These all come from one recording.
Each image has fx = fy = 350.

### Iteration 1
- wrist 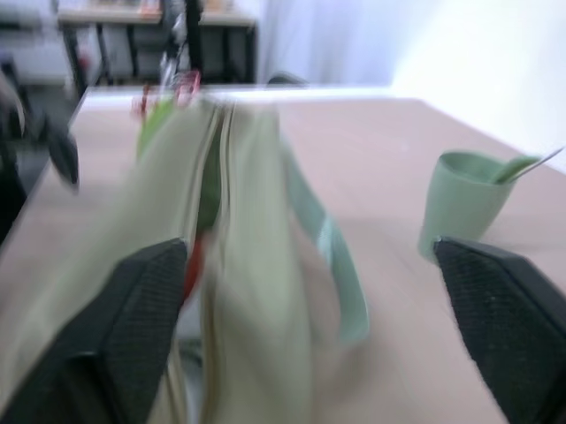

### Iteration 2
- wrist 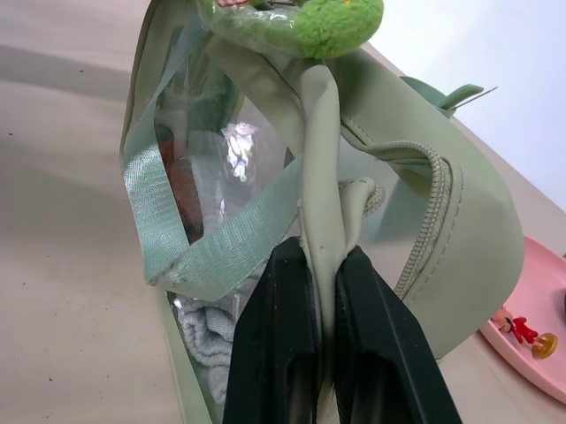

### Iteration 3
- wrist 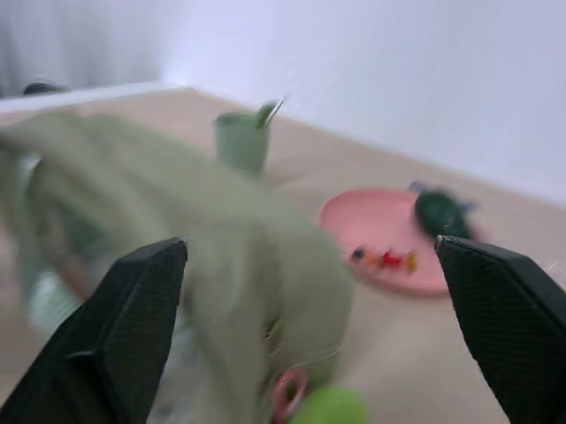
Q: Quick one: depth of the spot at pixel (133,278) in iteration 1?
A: 7.1 centimetres
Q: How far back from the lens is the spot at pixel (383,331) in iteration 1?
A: 28.2 centimetres
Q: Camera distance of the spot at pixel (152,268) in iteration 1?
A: 7.7 centimetres
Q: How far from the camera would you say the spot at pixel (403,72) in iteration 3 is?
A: 62.4 centimetres
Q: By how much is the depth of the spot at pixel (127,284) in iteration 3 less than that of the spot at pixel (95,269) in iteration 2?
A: 14.2 centimetres
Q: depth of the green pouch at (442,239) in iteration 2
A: 8.9 centimetres
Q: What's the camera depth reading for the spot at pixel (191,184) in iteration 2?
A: 20.0 centimetres
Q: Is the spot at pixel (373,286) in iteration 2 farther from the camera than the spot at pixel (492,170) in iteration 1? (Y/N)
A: N
